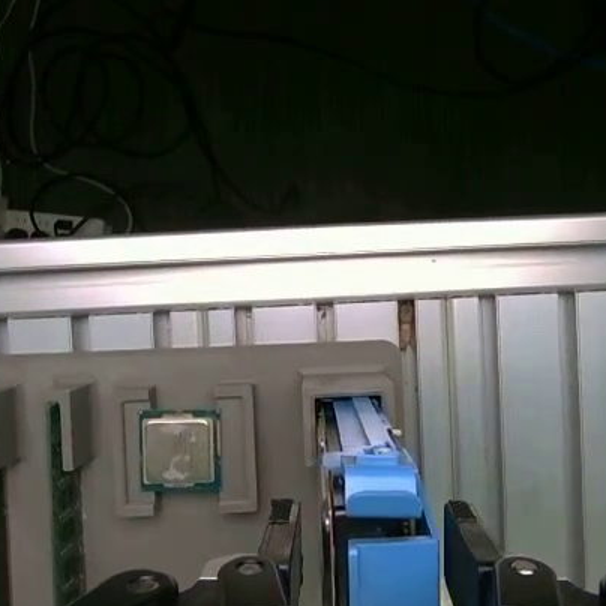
Suppose the processor chip at pixel column 179, row 450 stays put and the disk gets nudged away from it. Seen from the camera, does the disk slide left or right?
[1] left
[2] right

[2] right

Assuming the disk and the processor chip at pixel column 179, row 450 were identical in real size, which would cover more pixels, the disk or the processor chip at pixel column 179, row 450?
[1] the processor chip
[2] the disk

[2] the disk

From the viewpoint of someone facing the lens, which side is the processor chip at pixel column 179, row 450 on when compared to the disk, right or left?
[1] left
[2] right

[2] right

If someone accidentally deleted half the image and the part of the tray at pixel column 87, row 369 survived, which half went, right or left?
[1] left
[2] right

[2] right

Does the disk fall short of being as close to the camera as the processor chip at pixel column 179, row 450?
[1] no
[2] yes

[1] no

